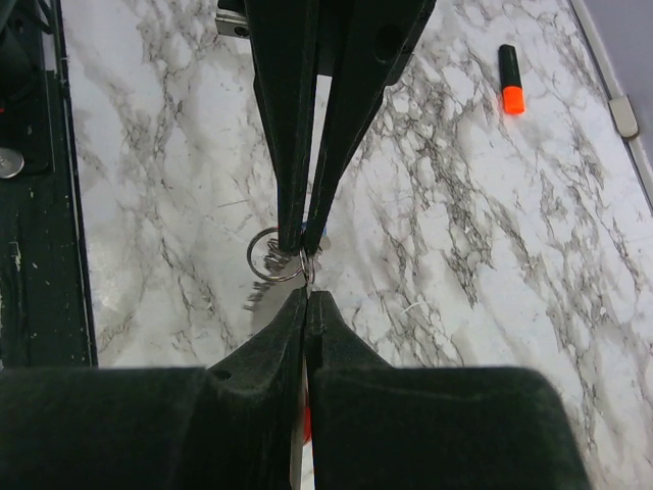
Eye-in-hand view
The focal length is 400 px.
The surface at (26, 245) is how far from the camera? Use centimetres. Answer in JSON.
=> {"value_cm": 35.0}
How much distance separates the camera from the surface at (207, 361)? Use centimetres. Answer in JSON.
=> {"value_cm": 36.5}
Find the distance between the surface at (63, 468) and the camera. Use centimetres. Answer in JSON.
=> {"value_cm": 3.0}
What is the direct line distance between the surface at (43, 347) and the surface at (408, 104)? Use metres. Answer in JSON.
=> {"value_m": 0.457}
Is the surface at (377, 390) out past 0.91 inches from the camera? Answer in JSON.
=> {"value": true}
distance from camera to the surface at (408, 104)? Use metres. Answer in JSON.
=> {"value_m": 0.495}
